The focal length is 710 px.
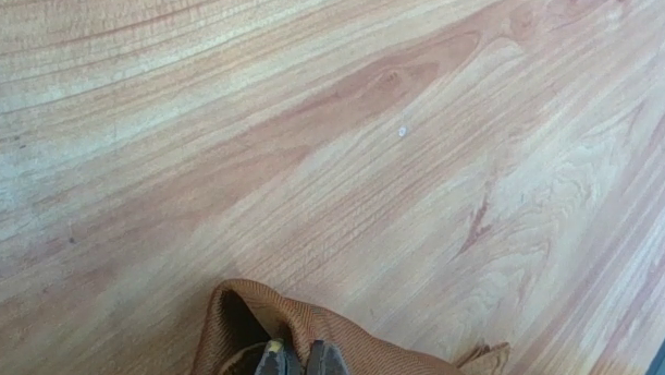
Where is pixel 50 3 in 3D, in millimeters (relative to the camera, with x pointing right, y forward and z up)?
(-47, 120, 30)

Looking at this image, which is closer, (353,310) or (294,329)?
(294,329)

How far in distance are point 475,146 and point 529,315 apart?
92 millimetres

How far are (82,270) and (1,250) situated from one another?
0.053 ft

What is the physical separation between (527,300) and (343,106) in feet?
0.49

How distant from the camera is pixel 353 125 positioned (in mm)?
188

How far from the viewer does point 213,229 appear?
0.15 m

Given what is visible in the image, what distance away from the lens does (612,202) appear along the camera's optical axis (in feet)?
1.20

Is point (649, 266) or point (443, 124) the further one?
point (649, 266)

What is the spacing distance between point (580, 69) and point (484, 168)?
0.09 m

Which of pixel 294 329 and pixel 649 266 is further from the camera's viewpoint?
pixel 649 266

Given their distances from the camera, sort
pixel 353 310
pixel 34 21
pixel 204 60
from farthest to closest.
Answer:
pixel 353 310, pixel 204 60, pixel 34 21

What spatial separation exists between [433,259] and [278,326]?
3.32 inches

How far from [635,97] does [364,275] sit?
0.797 ft

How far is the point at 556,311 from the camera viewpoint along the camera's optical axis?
32.0 cm

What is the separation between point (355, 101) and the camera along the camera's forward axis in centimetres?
18.9

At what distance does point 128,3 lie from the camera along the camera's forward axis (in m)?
0.13

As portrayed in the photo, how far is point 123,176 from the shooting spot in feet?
0.44

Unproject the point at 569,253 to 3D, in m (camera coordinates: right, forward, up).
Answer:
(0.108, 0.324, -0.031)

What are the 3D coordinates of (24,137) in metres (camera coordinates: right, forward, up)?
(-0.051, 0.118, 0.008)

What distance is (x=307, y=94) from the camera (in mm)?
173

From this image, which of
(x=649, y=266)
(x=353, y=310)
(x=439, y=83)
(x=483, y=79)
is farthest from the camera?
(x=649, y=266)

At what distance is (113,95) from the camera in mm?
131
